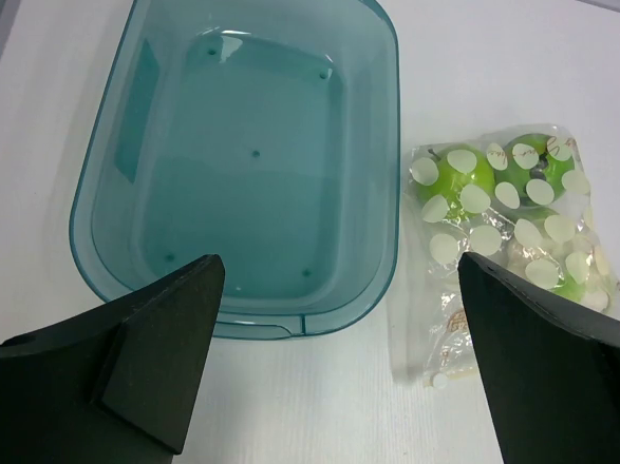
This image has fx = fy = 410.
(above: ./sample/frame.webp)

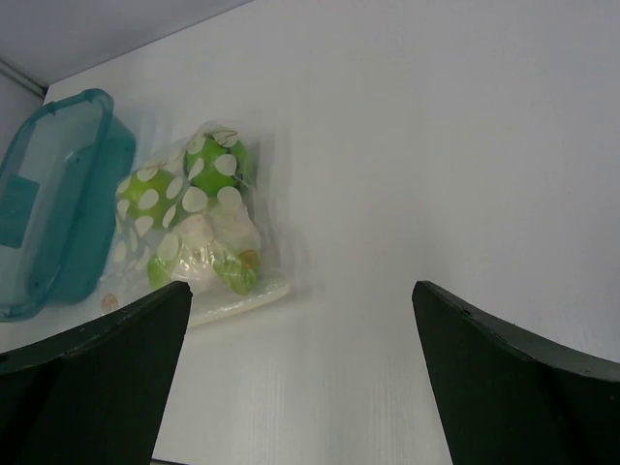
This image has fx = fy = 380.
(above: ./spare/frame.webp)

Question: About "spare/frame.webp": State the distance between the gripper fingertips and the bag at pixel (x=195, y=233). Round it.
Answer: Roughly 28 centimeters.

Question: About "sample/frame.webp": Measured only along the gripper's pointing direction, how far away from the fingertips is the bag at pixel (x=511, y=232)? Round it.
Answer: Roughly 16 centimeters.

